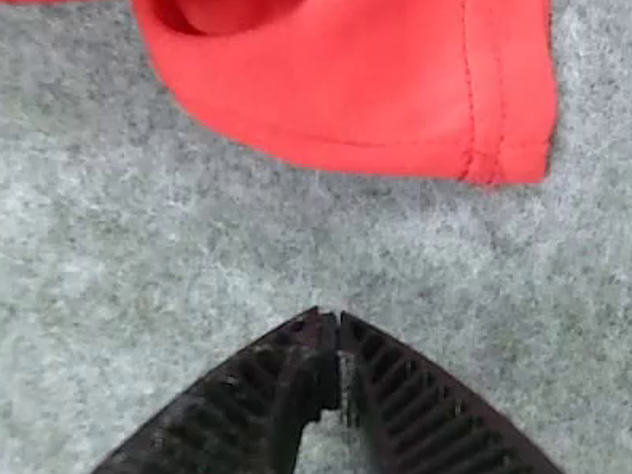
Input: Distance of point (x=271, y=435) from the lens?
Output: That's 101 millimeters.
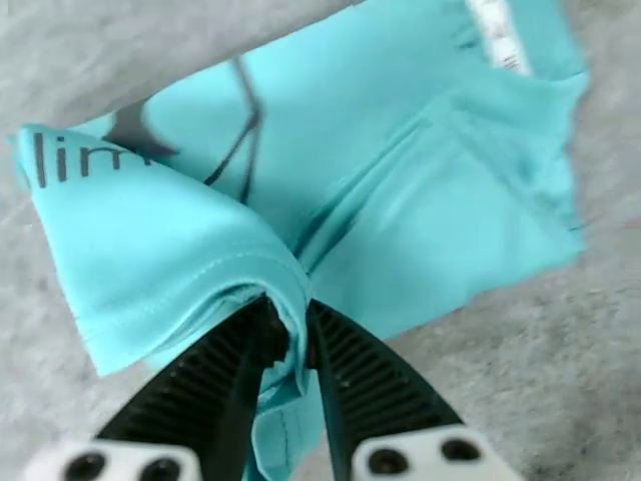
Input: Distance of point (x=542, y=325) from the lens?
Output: That's 219 millimeters.
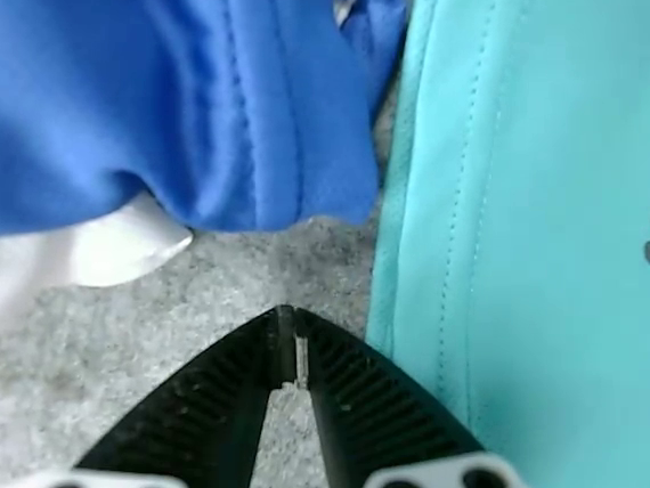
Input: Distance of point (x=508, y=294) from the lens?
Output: That's 121 millimeters.
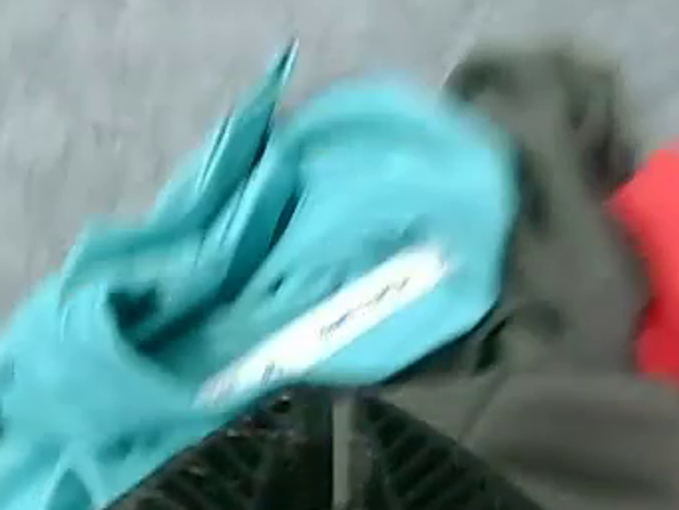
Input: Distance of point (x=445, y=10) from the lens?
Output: That's 301 millimeters.
